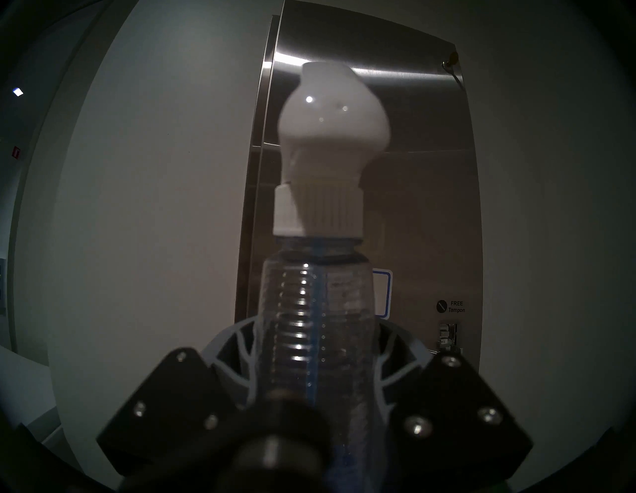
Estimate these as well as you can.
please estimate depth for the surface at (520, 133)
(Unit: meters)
approximately 0.437 meters

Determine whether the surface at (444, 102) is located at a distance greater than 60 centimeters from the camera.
no

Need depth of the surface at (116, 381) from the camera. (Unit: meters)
approximately 0.260 meters

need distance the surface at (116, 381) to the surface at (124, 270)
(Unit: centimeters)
approximately 14.7 centimeters

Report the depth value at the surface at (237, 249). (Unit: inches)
approximately 12.0 inches

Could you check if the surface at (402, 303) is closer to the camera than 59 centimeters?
yes

